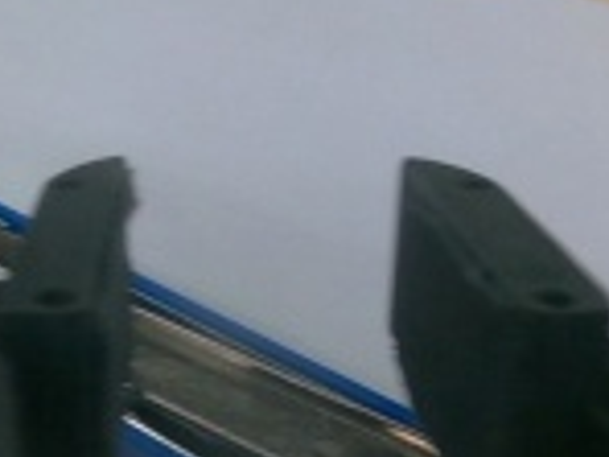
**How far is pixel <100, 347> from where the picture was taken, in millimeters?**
74mm.

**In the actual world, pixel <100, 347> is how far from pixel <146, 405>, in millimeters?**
53mm.

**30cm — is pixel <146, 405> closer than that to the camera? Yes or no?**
Yes.

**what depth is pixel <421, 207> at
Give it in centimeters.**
9.2cm.

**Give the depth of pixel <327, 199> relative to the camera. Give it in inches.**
8.0in.

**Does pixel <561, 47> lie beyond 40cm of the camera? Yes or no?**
No.

